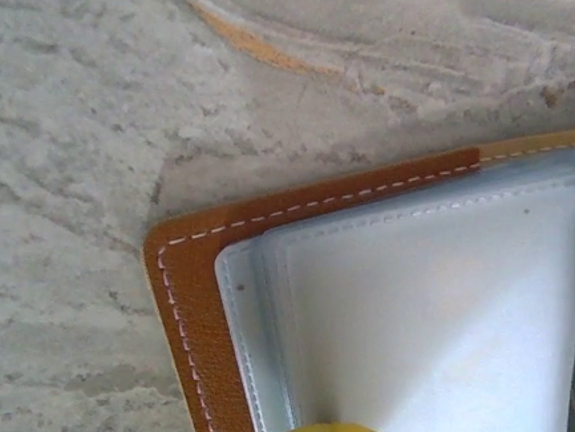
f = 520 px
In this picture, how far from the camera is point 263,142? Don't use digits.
Eight centimetres
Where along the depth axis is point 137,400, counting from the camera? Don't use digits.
Nine centimetres
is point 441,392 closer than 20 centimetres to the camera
Yes
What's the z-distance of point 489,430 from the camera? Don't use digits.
Nine centimetres
